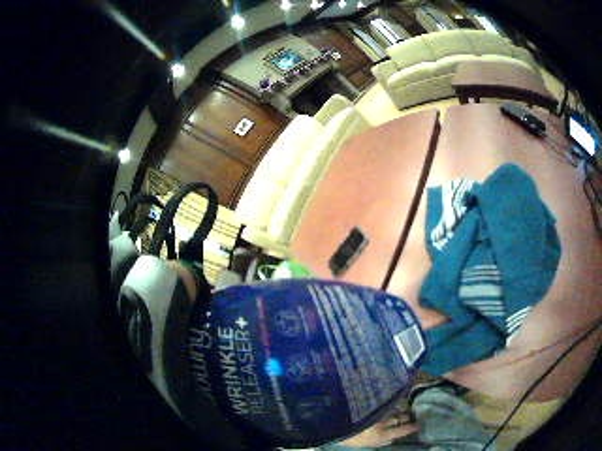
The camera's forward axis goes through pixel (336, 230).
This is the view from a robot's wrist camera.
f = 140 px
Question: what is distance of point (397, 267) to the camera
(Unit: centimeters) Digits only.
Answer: 29.9

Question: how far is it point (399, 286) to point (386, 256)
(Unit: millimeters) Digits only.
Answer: 79

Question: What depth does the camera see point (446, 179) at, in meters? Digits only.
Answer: 0.271

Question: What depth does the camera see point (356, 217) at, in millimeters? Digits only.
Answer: 459

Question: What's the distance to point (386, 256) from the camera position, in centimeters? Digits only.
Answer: 32.9

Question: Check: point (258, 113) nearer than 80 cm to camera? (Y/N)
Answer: N

